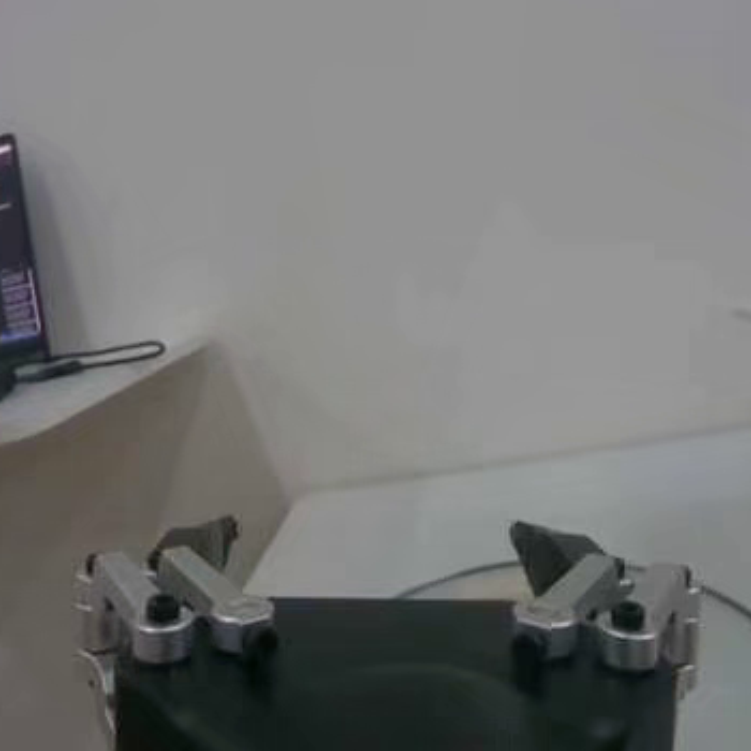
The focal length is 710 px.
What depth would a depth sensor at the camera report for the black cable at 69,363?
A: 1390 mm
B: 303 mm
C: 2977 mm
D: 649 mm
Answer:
D
